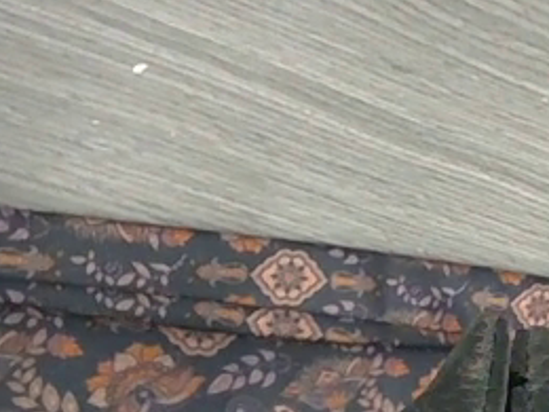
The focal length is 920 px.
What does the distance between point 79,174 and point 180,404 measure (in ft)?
0.216

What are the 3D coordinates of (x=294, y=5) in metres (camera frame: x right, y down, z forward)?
(0.007, -0.059, 0.277)

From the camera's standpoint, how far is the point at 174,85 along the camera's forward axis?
26.5 centimetres

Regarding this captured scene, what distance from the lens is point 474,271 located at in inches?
11.37

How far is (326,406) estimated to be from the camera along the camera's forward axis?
0.888 feet

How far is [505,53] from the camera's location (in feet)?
0.983

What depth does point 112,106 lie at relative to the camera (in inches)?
10.23

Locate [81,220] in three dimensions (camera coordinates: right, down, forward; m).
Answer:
(-0.047, 0.004, 0.255)

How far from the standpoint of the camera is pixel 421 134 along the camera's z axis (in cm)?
28.7

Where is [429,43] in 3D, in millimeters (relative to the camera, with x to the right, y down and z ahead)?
(50, -52, 291)

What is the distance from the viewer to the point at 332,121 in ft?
0.913

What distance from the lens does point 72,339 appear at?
0.251 m

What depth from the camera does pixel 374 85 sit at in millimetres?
283

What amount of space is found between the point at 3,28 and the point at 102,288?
0.069 meters
